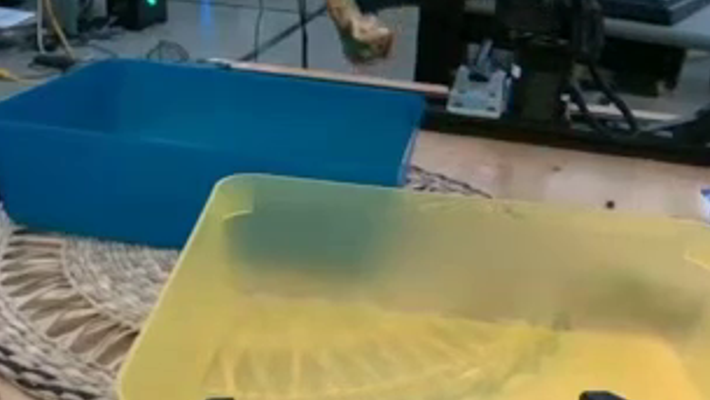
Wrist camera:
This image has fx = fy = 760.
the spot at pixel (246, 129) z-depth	60.2 centimeters
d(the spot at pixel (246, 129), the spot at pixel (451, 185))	16.9 centimeters
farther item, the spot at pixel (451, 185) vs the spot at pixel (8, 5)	the spot at pixel (8, 5)
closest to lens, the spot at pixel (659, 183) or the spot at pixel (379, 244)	the spot at pixel (379, 244)
